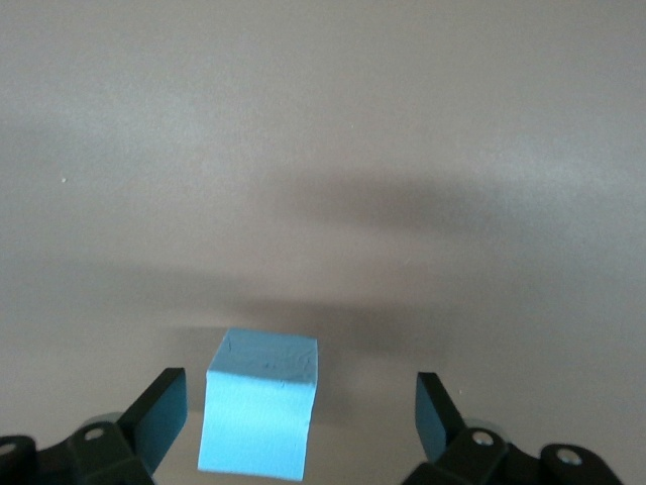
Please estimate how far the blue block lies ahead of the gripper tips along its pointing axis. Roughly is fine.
0.04 m

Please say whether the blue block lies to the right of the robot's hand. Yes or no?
no

